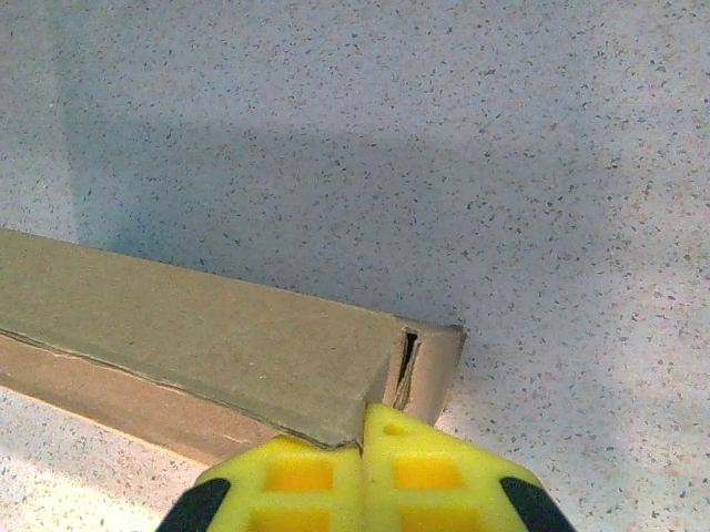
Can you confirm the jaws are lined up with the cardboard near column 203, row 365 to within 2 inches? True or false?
true

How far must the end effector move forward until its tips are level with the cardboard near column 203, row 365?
1.6 centimetres

